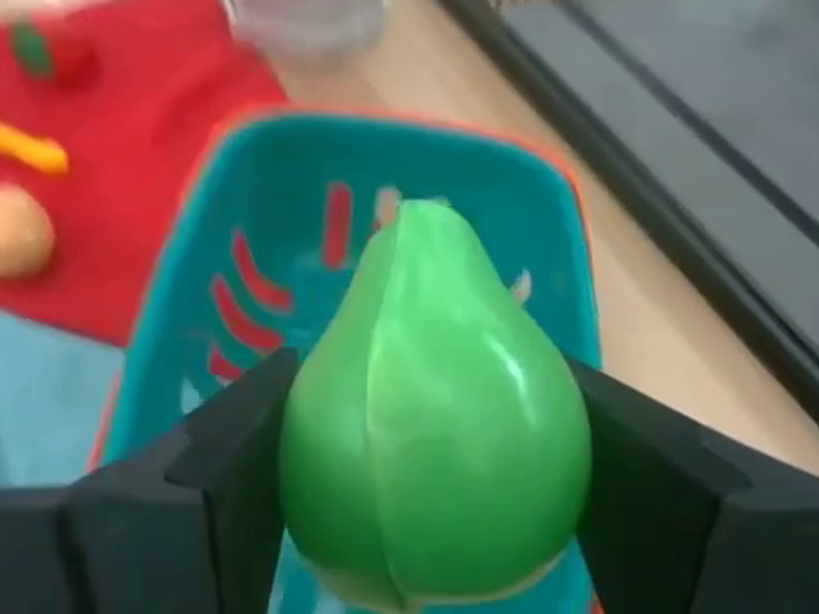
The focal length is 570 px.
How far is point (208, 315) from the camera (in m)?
0.241
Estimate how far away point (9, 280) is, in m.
0.302
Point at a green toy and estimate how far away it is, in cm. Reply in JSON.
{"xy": [434, 435], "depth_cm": 7.0}
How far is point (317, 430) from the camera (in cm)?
7.4
